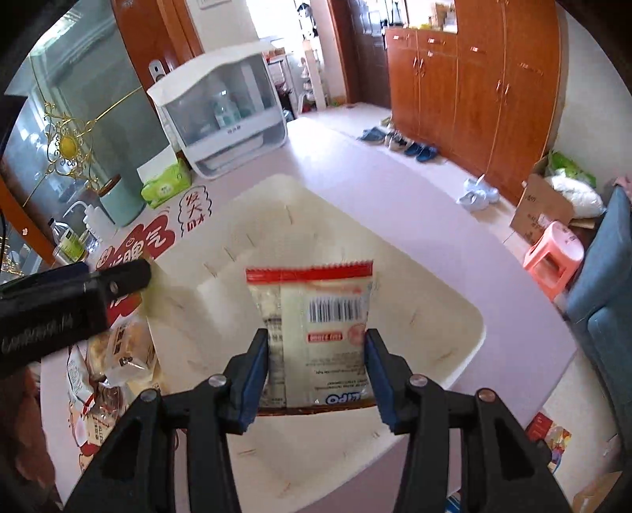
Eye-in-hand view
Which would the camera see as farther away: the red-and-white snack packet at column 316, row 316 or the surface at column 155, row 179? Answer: the surface at column 155, row 179
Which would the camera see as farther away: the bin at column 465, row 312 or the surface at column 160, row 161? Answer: the surface at column 160, row 161
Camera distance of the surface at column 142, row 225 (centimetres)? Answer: 50.1 cm
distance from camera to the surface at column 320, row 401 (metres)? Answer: 0.100 m
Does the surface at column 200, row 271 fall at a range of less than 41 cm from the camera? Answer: yes
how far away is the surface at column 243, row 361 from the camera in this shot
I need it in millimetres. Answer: 88 mm
